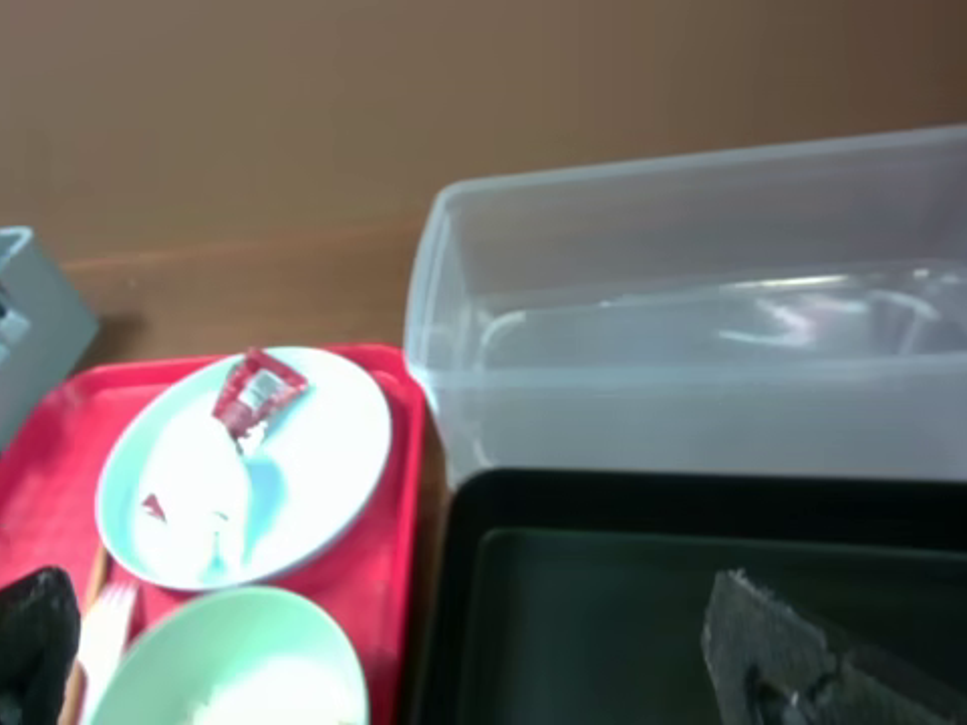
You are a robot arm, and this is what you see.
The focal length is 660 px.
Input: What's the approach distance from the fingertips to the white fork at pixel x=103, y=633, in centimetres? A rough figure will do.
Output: About 18 cm
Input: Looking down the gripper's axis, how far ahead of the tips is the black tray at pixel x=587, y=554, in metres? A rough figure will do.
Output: About 0.18 m
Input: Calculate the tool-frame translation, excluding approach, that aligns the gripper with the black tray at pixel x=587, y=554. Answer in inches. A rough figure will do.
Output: Right: 4 in / down: 6 in
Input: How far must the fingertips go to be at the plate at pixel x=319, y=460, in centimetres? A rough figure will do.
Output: About 31 cm
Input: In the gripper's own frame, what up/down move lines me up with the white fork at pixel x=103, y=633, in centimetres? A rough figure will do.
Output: Down: 20 cm
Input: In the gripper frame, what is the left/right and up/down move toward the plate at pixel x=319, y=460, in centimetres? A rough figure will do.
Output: Left: 5 cm / down: 15 cm
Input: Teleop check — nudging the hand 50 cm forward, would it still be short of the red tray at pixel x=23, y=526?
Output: No
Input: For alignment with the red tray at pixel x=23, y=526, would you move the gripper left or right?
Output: Left
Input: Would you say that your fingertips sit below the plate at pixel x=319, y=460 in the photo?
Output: Yes
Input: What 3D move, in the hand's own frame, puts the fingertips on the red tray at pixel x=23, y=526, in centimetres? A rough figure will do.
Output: Left: 24 cm / down: 20 cm / forward: 26 cm
